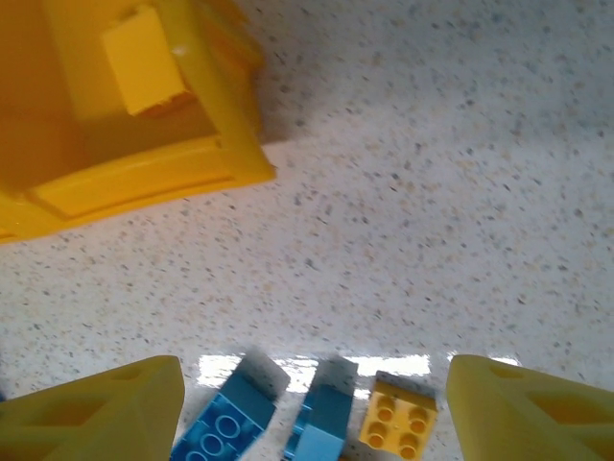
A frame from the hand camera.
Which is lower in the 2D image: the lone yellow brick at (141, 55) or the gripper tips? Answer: the gripper tips
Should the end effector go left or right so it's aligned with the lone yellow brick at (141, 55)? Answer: left
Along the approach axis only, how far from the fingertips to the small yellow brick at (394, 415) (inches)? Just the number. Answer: 2.3
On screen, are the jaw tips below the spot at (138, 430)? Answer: no
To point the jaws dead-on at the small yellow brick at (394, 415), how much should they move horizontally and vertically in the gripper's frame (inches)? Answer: 1.6 right, then 3.5 down
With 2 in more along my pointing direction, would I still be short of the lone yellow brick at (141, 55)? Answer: yes
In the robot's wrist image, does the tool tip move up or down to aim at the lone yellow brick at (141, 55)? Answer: up
